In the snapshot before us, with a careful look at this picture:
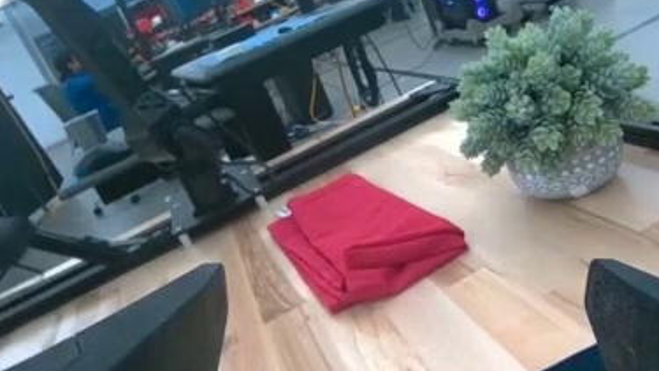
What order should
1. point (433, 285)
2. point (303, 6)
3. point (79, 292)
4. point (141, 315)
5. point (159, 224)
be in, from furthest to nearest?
point (303, 6) → point (159, 224) → point (79, 292) → point (433, 285) → point (141, 315)

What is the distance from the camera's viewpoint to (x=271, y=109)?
3.982 ft

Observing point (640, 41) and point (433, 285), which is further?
point (640, 41)

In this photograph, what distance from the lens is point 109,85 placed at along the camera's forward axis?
66.5cm

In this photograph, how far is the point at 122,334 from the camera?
7.6 centimetres

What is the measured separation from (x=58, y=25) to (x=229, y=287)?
13.47 inches

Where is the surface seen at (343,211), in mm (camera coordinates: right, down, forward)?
(16, 28, 608)

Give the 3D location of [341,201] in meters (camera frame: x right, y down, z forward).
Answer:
(0.014, 0.017, 0.632)

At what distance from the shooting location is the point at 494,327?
1.199 feet

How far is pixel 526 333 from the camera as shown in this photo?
0.350 meters

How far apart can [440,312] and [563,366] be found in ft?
0.380

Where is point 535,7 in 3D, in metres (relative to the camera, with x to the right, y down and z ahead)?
(1.555, -1.341, 4.228)

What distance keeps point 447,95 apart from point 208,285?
2.503 feet

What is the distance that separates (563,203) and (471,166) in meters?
0.149

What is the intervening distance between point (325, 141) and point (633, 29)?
3251mm

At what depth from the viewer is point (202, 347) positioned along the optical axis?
0.094 m

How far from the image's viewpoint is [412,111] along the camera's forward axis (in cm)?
82.1

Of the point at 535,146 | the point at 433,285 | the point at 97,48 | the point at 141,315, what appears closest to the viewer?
the point at 141,315

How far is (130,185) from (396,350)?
33.08 inches

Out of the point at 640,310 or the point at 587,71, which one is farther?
the point at 587,71

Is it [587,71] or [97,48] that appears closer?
[587,71]

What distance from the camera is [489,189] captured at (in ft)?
1.772

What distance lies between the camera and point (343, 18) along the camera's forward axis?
1205 millimetres
